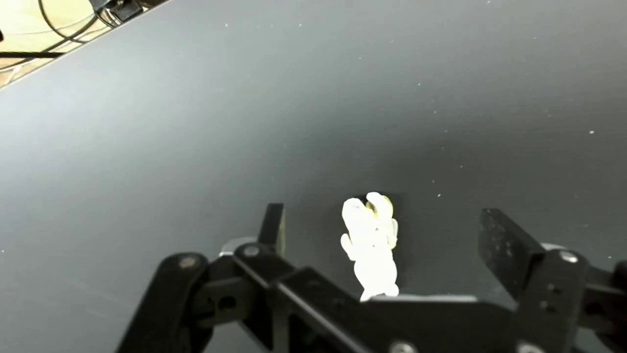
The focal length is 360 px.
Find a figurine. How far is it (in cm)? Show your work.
Position in the image: (369, 240)
Opposite edges: (342, 247), (395, 246)
Span in the image = √((395 - 342)² + (247 - 246)²) = 53 px
Physical span ≈ 4.4 cm
Distance = focal length × physical span / span in the image = 360 × 4.4 / 53 = 29.9 cm
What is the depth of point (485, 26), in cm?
25.5
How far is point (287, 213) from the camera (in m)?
0.305
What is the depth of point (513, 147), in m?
0.282
